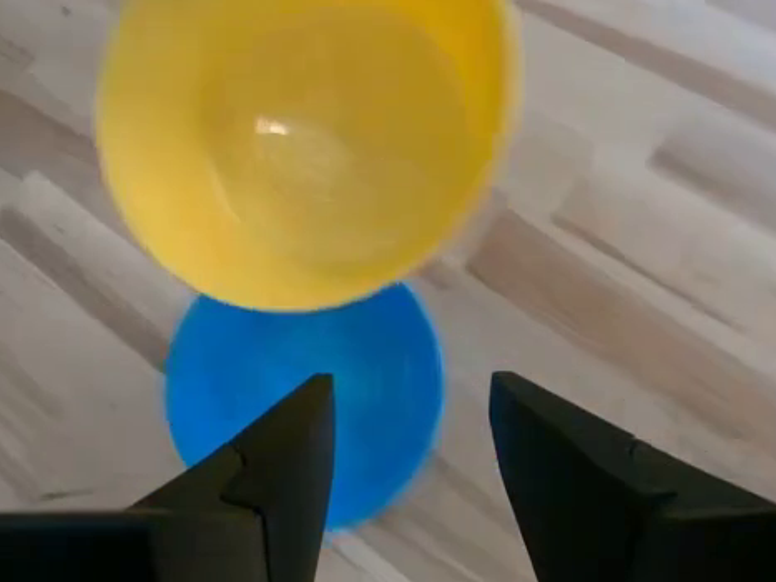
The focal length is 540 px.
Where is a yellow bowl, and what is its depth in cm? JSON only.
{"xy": [301, 115], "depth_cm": 18.6}
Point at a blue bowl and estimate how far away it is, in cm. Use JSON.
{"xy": [246, 355], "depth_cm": 27.5}
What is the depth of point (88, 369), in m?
0.296
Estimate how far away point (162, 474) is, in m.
0.278
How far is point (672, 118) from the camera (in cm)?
26.0
